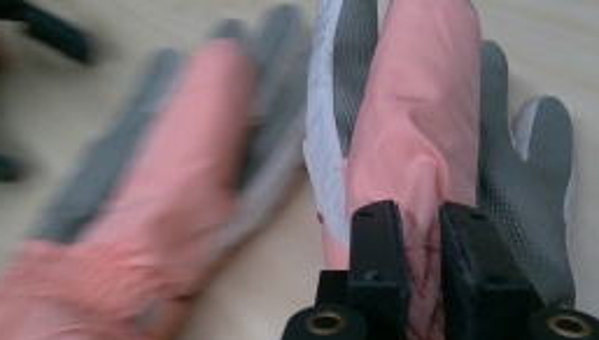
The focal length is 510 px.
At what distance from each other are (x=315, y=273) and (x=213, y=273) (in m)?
0.046

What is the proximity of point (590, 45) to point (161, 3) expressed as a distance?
9.90 inches

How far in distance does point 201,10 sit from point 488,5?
0.168 m

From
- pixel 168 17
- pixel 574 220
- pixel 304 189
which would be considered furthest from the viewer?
pixel 168 17

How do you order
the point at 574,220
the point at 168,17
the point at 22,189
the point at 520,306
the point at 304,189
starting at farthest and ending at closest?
the point at 168,17 > the point at 22,189 > the point at 304,189 > the point at 574,220 > the point at 520,306

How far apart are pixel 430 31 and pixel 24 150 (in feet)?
0.823

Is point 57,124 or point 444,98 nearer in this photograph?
point 444,98

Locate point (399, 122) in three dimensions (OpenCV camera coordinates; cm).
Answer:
(2.4, -1.1, 11.7)

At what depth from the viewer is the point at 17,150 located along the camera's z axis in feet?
1.004

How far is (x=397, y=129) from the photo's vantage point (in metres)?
0.117

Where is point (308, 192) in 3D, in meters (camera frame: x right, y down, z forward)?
(0.005, 0.010, 0.232)

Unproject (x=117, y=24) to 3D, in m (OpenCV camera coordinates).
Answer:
(-0.111, -0.090, 0.340)

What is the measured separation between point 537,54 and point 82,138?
241 millimetres

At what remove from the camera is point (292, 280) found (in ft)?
0.697

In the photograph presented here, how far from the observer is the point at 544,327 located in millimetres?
64

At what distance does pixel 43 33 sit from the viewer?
0.313m

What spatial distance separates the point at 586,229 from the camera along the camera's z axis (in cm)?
18.5

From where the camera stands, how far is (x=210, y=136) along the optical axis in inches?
7.86

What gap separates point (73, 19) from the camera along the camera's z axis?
35.8 cm

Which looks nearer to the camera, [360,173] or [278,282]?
[360,173]

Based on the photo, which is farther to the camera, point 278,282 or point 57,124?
point 57,124

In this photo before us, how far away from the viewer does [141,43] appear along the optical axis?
0.323m

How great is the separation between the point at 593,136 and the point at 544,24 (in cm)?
6.9
